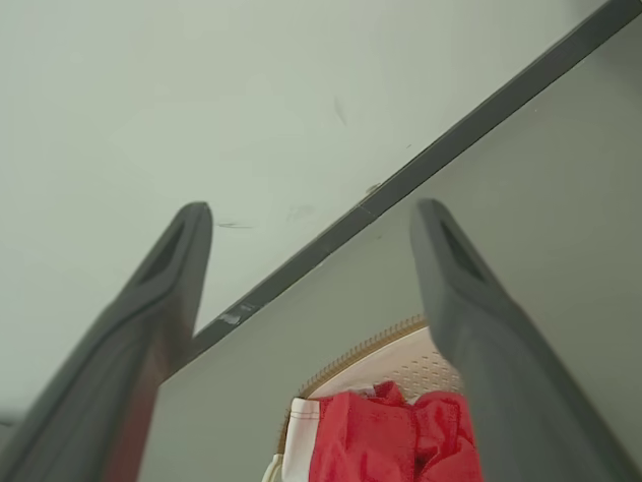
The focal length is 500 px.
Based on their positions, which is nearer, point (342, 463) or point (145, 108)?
point (342, 463)

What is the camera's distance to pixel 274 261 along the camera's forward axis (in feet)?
2.72

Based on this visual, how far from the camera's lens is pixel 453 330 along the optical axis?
0.287 ft

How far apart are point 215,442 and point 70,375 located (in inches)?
33.93

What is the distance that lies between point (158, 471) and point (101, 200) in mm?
555

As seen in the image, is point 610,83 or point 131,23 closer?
point 131,23

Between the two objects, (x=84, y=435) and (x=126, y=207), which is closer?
(x=84, y=435)

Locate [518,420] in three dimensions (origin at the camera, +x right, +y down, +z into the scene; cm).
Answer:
(2.6, 2.3, 6.9)

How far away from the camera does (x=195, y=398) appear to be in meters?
0.96

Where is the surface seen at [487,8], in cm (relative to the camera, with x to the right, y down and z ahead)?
(18.4, -25.6, 54.4)

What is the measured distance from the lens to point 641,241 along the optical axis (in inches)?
19.35

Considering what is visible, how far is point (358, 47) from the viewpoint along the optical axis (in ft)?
1.83

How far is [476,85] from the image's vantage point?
0.62 m

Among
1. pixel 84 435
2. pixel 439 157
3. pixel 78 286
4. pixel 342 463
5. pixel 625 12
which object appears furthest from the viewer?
pixel 78 286

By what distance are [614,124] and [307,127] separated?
344 millimetres

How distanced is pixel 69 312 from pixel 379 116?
2.096 ft

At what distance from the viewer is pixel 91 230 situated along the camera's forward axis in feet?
2.38

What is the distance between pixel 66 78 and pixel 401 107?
402mm

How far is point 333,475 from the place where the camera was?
0.47 metres

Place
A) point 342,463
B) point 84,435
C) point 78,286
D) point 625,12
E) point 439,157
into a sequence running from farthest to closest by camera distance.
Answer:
point 78,286 > point 439,157 > point 625,12 > point 342,463 > point 84,435

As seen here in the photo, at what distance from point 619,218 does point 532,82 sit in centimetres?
20.7

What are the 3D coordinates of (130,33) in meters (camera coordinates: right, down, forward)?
(-0.203, -0.223, 0.508)

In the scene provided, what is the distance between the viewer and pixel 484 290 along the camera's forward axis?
0.09 metres
